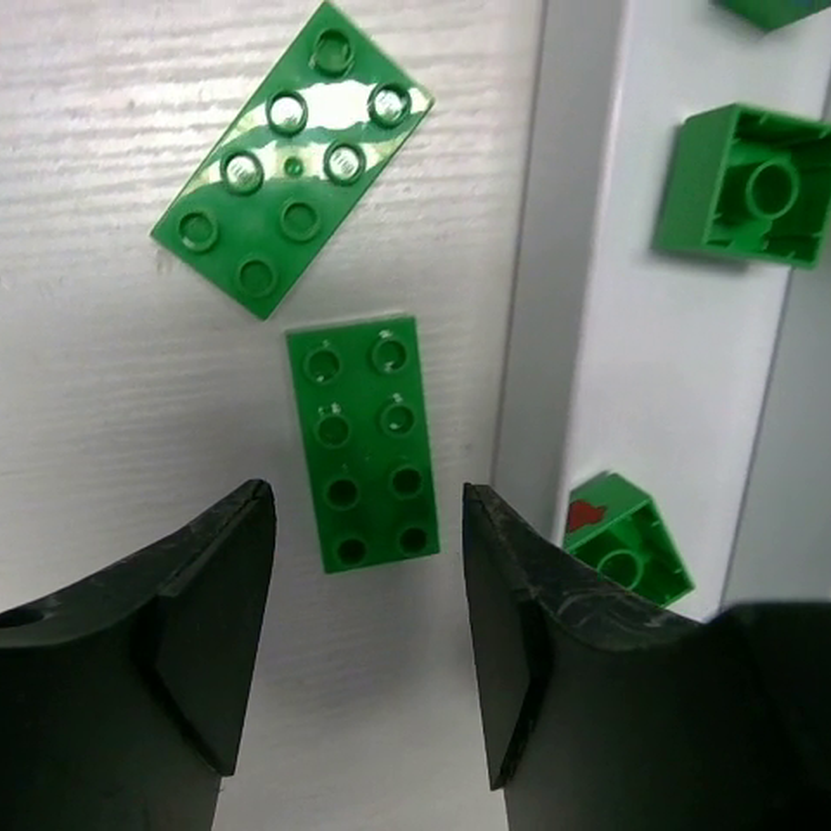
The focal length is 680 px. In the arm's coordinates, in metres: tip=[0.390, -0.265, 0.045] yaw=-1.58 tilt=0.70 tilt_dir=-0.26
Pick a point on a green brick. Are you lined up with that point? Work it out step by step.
Green brick: pixel (336, 108)
Going straight down, the gripper lands at: (352, 472)
Error right in the picture ≈ -0.004 m
Error up in the picture ≈ 0.084 m
Picture right, in the arm's axes = (cos(yaw), sin(yaw)) = (cos(-1.58), sin(-1.58)) = (-0.009, -1.000)
Picture up, in the arm's axes = (-sin(yaw), cos(yaw)) = (1.000, -0.009)
Move = error right * picture right + error up * picture up = -0.004 * (-0.009, -1.000) + 0.084 * (1.000, -0.009) = (0.084, 0.003) m
New position = tip + move = (0.390, -0.265) + (0.084, 0.003) = (0.474, -0.262) m
Length of the move = sqrt(0.084^2 + 0.003^2) = 0.084 m
Lined up (within 0.02 m)? 0.084 >= 0.02, so no
